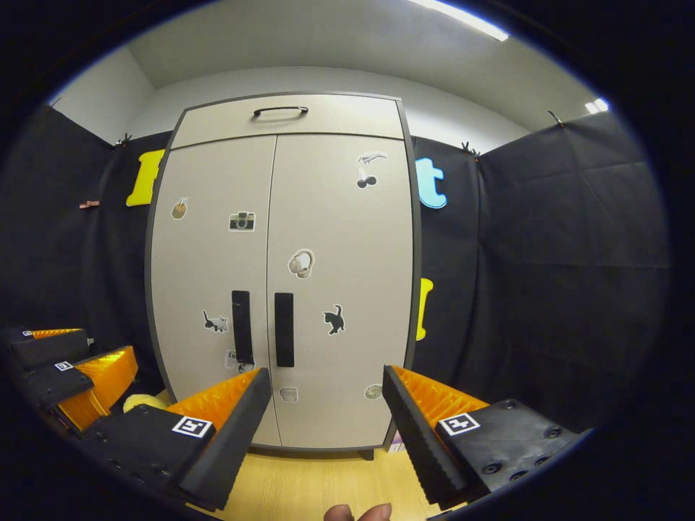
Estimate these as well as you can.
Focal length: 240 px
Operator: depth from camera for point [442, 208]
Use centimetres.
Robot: 97.4
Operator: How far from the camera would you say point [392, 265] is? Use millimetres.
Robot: 396
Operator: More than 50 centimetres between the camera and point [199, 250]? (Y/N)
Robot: N.
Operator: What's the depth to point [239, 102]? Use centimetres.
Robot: 37.9
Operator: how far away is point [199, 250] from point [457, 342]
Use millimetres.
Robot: 991
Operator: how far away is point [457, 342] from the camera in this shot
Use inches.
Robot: 33.9
